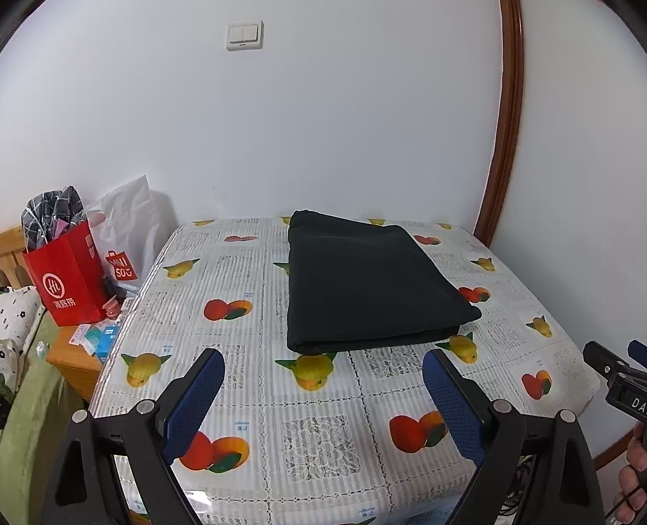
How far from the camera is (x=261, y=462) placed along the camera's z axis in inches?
9.16

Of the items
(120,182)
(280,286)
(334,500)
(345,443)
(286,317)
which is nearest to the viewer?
(334,500)

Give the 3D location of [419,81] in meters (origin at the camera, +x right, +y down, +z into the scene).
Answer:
(0.262, -0.504, 0.565)

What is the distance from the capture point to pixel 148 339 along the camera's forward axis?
0.360 m

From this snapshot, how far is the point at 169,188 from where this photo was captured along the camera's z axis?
656mm

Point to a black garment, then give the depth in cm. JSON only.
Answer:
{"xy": [366, 285], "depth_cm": 44.1}

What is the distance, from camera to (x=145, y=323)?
38.7 cm

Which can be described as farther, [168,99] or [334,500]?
[168,99]

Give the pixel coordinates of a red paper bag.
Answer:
(67, 276)

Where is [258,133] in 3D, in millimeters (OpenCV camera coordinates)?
(-170, -339, 616)

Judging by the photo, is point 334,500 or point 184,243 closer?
point 334,500

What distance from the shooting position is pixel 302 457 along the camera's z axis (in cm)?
24.4

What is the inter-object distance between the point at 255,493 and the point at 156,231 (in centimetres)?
70.6

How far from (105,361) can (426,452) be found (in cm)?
50.5

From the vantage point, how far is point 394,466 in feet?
0.780

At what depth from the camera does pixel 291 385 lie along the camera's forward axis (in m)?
0.330

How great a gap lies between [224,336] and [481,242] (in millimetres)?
868

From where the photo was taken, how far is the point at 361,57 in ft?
1.721

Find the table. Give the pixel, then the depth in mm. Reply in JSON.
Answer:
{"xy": [311, 435], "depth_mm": 270}

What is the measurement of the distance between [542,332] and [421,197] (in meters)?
0.525

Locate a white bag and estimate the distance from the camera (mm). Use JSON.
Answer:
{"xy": [124, 242], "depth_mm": 573}
